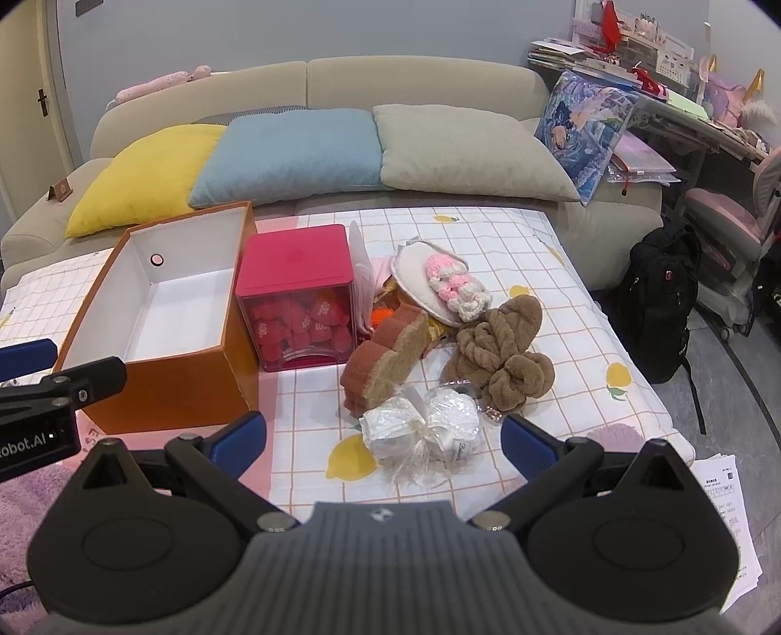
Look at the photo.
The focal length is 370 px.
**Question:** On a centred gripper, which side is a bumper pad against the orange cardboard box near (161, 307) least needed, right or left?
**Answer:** right

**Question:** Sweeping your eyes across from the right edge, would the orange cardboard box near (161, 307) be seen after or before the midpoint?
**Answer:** after

